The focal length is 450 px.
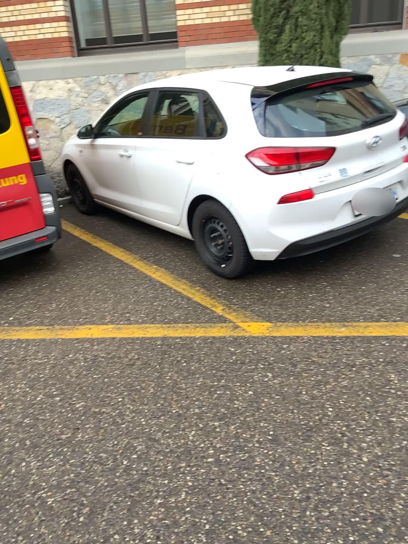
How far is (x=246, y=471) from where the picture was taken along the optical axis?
184 centimetres

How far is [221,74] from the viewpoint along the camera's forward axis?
338 centimetres

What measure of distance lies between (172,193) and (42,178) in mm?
1059

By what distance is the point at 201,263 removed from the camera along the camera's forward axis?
3.73 m

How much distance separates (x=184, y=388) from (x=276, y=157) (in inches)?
61.4

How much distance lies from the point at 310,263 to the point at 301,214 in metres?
0.69

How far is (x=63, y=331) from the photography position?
298 cm

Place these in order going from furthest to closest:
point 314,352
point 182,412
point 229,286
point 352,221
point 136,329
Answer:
point 229,286
point 352,221
point 136,329
point 314,352
point 182,412

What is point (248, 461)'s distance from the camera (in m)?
1.89

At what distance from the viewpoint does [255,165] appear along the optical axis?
295 cm

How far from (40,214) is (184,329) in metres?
1.67

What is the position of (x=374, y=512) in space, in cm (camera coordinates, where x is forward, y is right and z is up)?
(164, 62, -89)

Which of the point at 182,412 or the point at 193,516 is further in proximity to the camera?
the point at 182,412

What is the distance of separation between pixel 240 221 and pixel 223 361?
1.03 m

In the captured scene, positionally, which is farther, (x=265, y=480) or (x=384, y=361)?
(x=384, y=361)

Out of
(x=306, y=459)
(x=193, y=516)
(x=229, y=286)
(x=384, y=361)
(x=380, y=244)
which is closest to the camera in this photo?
(x=193, y=516)

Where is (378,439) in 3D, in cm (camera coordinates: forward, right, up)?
(192, 75, -74)

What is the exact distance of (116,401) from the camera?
231 centimetres

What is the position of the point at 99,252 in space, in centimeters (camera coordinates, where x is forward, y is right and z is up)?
(425, -97, 12)

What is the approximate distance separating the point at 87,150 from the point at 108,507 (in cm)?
377

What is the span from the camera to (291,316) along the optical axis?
2.90 metres

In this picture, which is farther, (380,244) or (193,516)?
(380,244)

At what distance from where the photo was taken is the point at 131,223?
4898 mm
